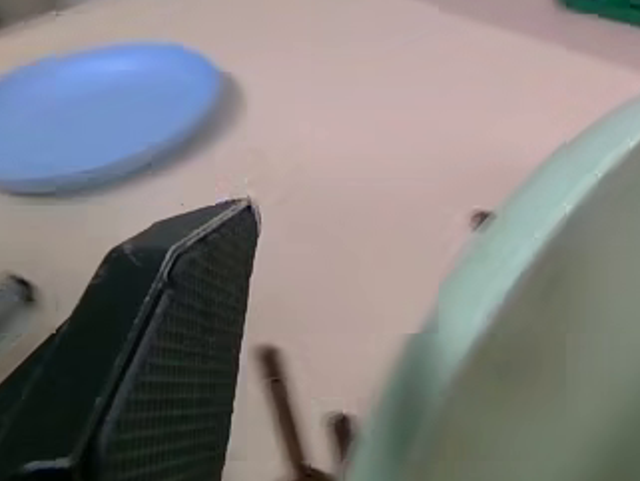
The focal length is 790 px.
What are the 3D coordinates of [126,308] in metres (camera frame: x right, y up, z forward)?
(-0.017, -0.006, 0.072)

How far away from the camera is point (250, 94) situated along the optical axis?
2.019 ft

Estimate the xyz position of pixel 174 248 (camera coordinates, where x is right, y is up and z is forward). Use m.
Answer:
(-0.014, -0.001, 0.080)

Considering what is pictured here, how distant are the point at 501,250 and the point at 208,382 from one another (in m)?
0.058

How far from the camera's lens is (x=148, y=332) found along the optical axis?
70 mm

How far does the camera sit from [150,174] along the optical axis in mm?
541

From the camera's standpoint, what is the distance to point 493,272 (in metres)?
0.122

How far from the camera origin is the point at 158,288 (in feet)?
0.244

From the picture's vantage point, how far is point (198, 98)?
1.954 ft

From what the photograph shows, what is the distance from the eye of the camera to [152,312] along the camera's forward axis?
2.83 inches

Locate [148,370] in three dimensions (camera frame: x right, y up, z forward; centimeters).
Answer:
(-1.4, -1.1, 7.0)

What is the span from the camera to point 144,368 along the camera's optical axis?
0.069 meters

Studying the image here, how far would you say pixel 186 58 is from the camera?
641 mm
